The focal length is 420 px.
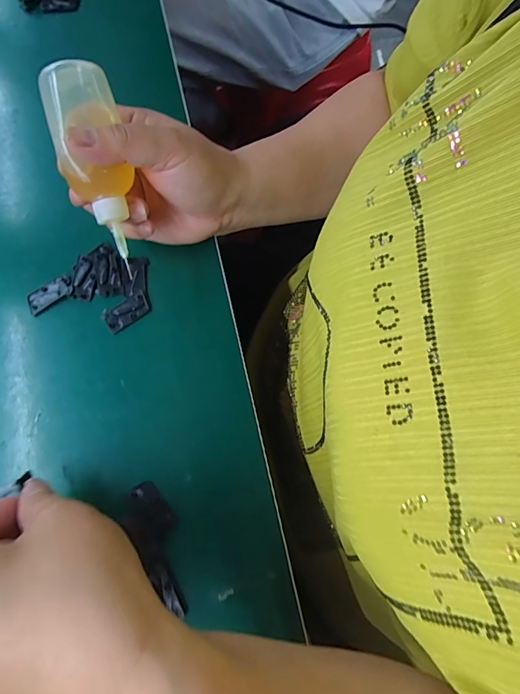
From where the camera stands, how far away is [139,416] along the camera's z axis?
28.2 centimetres

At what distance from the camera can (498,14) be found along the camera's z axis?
18.2 centimetres

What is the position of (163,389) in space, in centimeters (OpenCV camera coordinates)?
(-6.8, 2.9, 28.7)

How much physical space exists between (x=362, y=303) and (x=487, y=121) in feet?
0.304

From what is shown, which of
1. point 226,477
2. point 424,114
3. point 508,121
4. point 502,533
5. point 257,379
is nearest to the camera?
point 502,533

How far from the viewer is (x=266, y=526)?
0.909 feet

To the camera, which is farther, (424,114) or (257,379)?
(257,379)

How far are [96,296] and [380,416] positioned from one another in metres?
0.216

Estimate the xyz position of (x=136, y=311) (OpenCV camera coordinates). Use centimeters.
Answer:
(-9.0, -2.7, 29.7)

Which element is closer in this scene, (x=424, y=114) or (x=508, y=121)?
(x=508, y=121)

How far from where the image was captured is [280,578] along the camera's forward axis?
0.869 ft

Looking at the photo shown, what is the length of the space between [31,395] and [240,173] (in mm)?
209

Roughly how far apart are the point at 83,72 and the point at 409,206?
0.195 meters

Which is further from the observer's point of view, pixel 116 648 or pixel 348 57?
pixel 348 57

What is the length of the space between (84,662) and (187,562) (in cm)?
11.7

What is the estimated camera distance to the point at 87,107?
0.250 m

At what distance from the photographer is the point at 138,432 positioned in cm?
28.1

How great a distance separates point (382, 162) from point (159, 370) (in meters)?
0.191

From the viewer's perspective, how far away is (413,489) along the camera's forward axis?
0.169 meters

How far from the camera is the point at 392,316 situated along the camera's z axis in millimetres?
193

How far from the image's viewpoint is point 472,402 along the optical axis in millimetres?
163

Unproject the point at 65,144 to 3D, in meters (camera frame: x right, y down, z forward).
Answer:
(-0.105, -0.110, 0.211)

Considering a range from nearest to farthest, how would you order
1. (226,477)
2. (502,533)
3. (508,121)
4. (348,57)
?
(502,533) < (508,121) < (226,477) < (348,57)
